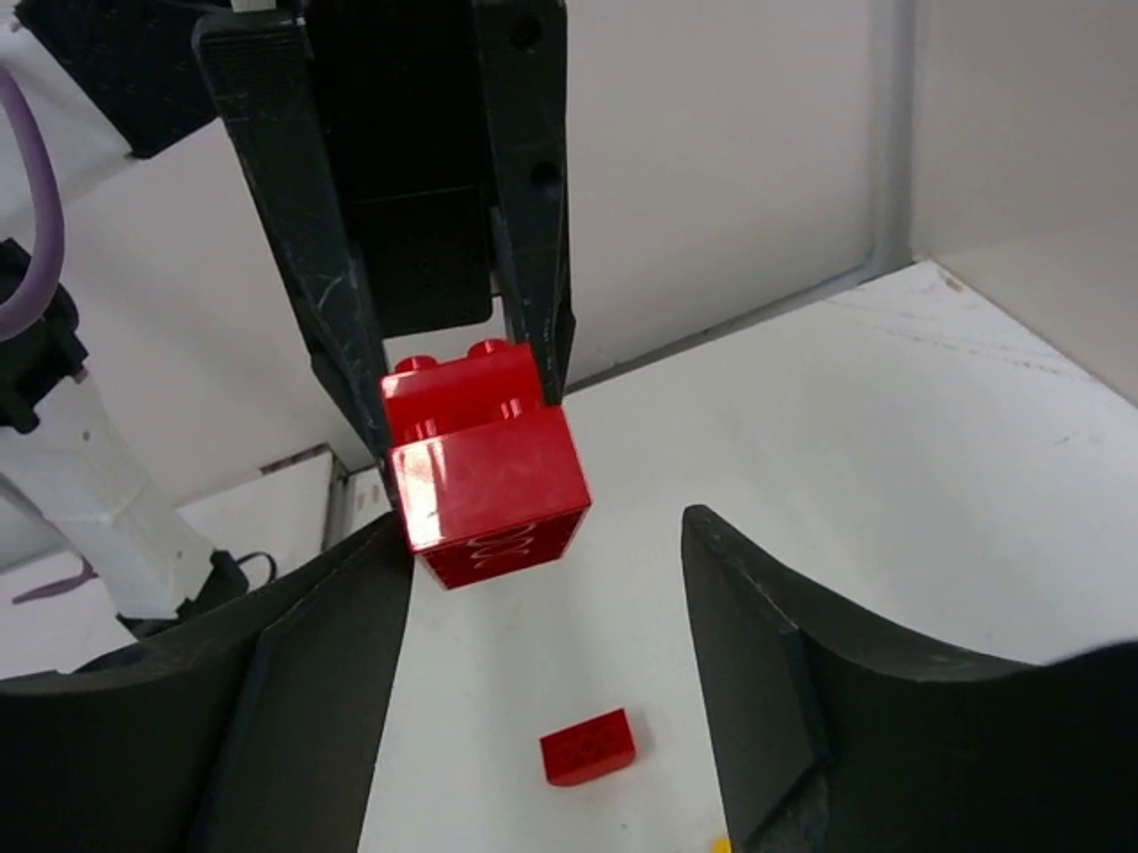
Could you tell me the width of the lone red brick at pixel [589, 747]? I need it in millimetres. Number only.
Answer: 36
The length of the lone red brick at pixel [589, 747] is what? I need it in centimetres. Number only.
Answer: 6.4
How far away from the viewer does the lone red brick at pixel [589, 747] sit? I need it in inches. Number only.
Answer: 18.4
